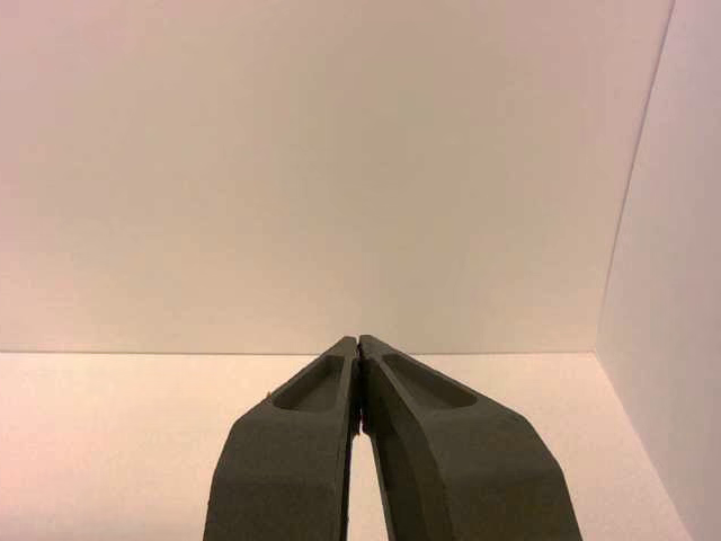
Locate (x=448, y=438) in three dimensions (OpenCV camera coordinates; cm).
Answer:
(1.4, 2.7, 7.6)

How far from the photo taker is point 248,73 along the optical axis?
50.6cm

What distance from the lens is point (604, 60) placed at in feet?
1.643

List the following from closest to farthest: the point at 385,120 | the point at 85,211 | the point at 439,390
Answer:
1. the point at 439,390
2. the point at 385,120
3. the point at 85,211

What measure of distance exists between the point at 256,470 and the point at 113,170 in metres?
0.593

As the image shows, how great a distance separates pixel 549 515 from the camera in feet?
0.231

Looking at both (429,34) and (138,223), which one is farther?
(138,223)

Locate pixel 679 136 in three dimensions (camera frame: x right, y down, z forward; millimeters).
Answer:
(310, -130, 486)

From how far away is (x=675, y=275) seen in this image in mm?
502

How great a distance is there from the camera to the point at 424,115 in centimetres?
52.3

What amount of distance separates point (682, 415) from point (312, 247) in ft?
1.415

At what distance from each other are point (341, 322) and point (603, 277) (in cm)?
33.5

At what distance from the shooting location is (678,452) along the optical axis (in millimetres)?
498

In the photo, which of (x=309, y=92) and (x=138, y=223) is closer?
(x=309, y=92)

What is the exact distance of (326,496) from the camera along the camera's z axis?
68mm

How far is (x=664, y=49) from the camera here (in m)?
0.501

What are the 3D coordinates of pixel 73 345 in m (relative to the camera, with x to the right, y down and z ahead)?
(-0.442, 0.116, 0.705)

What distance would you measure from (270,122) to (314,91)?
0.197ft

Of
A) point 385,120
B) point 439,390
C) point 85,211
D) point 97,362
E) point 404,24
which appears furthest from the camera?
point 97,362

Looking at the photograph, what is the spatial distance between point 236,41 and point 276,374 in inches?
16.54

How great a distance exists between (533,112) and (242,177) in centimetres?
33.0

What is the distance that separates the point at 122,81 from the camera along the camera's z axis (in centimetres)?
51.6

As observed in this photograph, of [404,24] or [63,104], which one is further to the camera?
[63,104]
